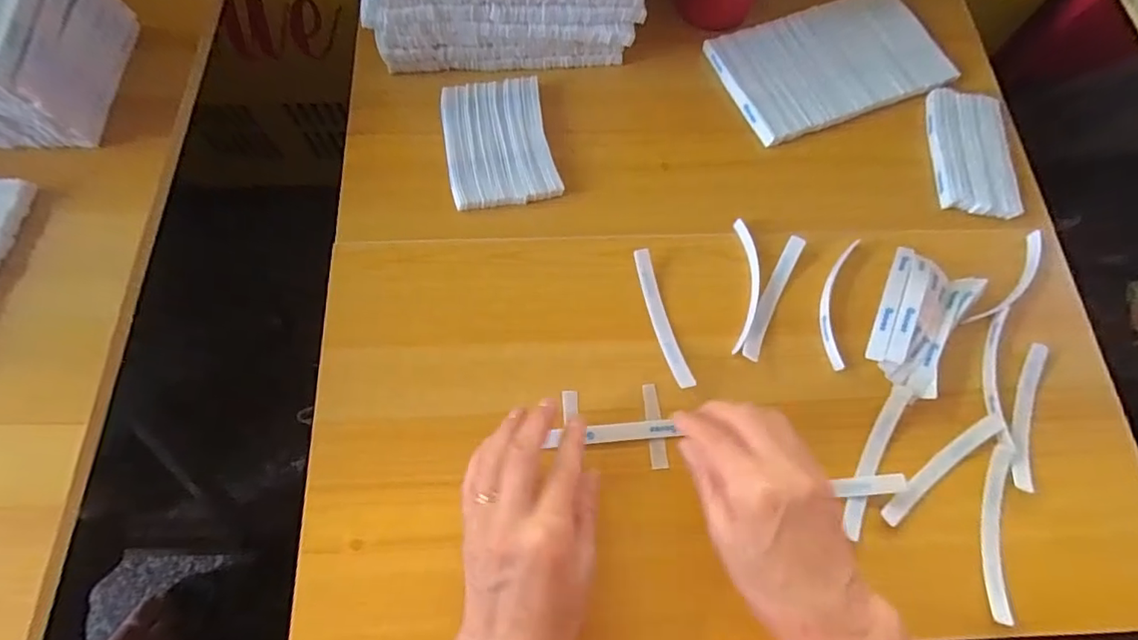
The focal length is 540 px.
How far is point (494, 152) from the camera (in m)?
0.454
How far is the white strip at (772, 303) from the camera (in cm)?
42.0
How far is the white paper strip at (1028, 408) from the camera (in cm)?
39.9
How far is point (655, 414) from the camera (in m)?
0.389
